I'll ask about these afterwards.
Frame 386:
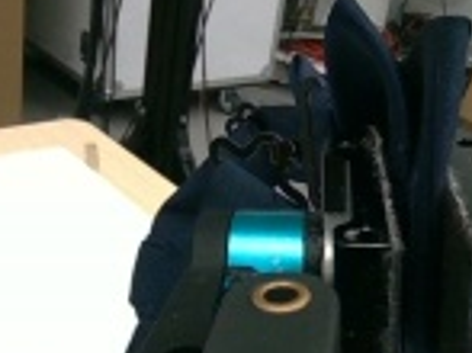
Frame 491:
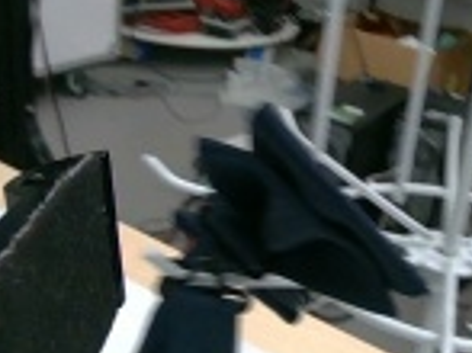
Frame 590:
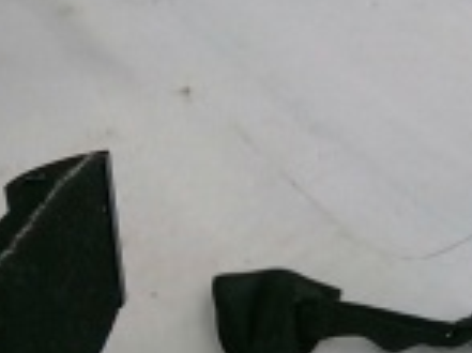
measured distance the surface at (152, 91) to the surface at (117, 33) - 0.072 meters.
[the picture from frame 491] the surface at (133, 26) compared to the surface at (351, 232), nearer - The surface at (351, 232).
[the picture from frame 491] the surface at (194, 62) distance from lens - 3.057 meters.
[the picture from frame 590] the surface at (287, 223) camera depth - 0.297 meters.
